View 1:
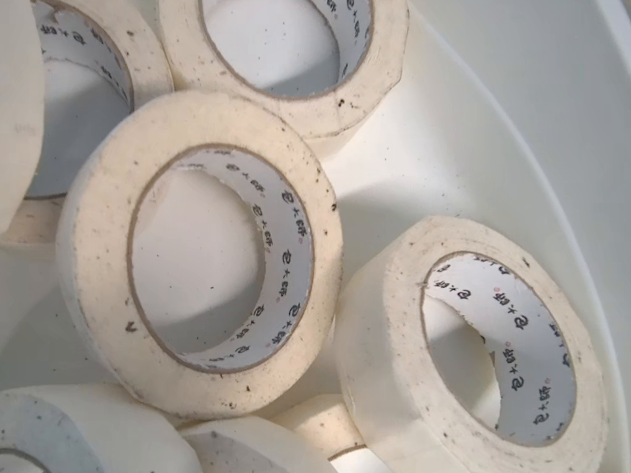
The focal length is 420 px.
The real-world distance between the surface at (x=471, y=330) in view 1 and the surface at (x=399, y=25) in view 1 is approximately 15 cm.
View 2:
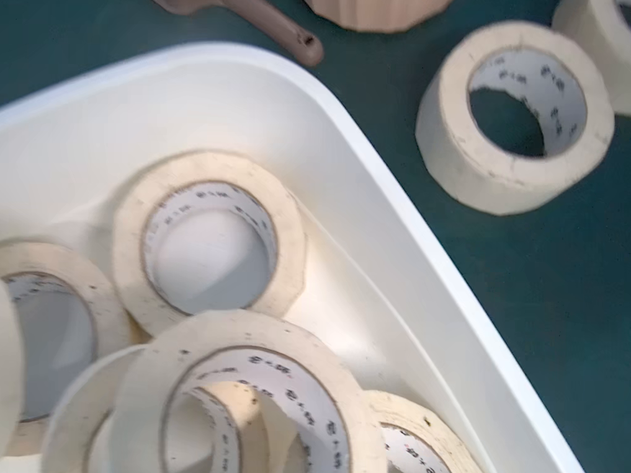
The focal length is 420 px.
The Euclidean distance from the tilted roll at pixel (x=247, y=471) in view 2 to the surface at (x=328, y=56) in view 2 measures 28 cm.
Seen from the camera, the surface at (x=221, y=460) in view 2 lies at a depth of 22 cm.
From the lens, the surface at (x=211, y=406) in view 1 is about 15 cm away.
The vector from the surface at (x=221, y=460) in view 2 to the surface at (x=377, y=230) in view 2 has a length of 15 cm.
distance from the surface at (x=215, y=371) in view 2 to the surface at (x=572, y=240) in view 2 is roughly 27 cm
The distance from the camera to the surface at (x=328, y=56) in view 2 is 34 cm.
